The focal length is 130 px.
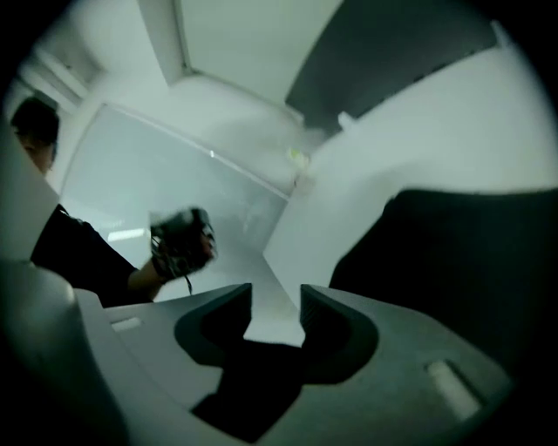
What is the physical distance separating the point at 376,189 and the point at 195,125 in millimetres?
872

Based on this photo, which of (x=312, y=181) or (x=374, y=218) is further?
(x=312, y=181)

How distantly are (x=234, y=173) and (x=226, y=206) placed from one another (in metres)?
0.183

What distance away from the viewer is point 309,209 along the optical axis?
439mm

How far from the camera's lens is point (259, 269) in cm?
72.3

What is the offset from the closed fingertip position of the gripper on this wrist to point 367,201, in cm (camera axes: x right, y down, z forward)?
(17.7, -9.0, 11.7)

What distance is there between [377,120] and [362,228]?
303 millimetres

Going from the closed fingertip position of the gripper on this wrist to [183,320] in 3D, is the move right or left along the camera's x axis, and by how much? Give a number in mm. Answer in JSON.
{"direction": "left", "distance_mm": 35}

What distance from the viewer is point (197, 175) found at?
0.628m

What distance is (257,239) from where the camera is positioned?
2.352ft

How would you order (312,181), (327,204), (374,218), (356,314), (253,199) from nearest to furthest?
(356,314) → (374,218) → (327,204) → (312,181) → (253,199)

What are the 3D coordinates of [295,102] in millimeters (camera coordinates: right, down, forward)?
(64, -459, 404)

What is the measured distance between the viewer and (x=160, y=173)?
0.572 metres

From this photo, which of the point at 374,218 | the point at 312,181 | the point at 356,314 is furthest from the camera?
the point at 312,181

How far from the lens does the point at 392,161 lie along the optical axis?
188mm

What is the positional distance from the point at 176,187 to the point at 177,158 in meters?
0.169

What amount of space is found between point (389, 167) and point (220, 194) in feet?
2.285

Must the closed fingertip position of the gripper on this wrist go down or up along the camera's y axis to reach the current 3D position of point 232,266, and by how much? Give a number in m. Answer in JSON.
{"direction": "down", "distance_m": 0.196}

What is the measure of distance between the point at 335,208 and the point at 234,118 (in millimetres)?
723

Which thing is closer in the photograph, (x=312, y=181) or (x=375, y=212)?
(x=375, y=212)

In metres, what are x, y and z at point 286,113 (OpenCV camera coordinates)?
(0.046, -0.629, 0.644)

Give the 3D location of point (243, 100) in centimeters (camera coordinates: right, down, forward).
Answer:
(-20.0, -69.7, 59.0)

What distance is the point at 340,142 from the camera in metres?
0.407

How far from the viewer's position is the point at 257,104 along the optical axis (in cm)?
60.7

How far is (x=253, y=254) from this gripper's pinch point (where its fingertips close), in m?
0.636

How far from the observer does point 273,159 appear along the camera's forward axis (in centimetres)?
67.7

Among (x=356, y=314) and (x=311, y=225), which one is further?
(x=311, y=225)
